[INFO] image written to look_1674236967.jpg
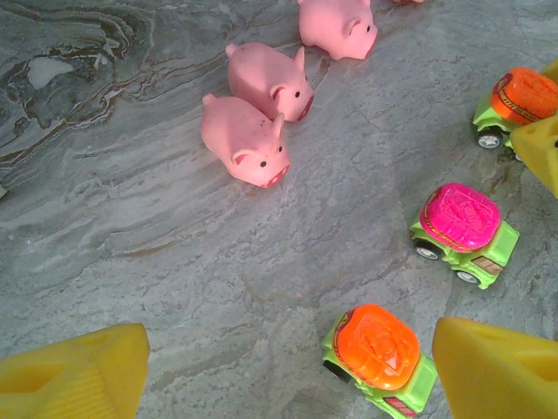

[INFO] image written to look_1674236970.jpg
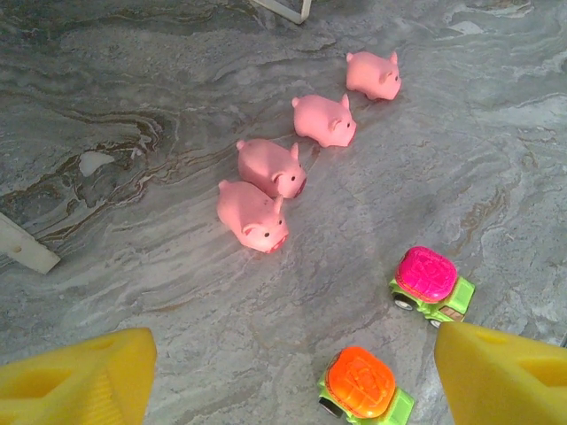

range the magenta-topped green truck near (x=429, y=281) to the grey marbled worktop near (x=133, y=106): 23 cm.
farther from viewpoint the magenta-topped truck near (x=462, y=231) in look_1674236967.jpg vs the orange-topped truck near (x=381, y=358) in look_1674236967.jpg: The magenta-topped truck.
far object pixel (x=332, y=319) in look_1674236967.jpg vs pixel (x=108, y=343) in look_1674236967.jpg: Pixel (x=332, y=319) in look_1674236967.jpg.
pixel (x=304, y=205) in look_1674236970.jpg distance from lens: 23 cm.
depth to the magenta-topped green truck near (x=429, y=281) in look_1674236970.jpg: 18 cm.
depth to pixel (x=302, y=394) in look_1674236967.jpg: 15 cm.
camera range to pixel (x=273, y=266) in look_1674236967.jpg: 16 cm.
